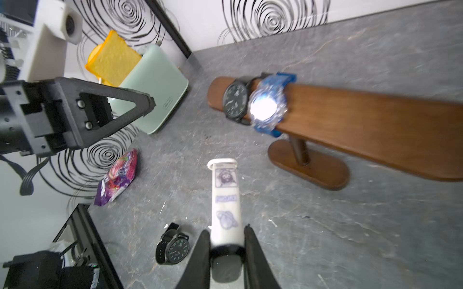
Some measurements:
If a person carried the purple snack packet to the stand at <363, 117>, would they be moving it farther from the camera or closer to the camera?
Closer
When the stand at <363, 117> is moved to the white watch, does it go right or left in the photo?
Left
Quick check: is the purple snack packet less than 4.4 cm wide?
No
